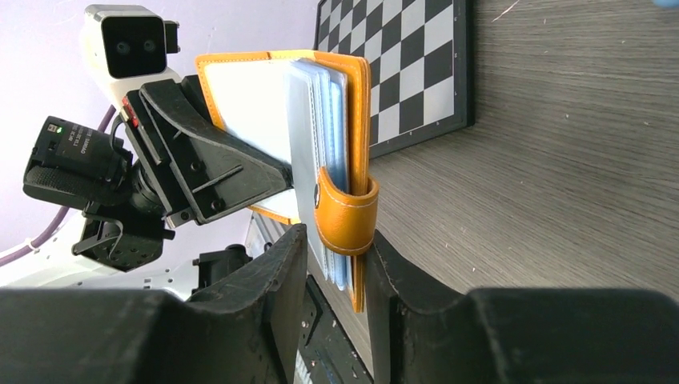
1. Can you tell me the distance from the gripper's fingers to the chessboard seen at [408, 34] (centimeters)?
29.1 cm
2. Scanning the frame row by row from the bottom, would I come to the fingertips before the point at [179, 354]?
no
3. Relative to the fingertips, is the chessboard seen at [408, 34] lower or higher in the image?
higher
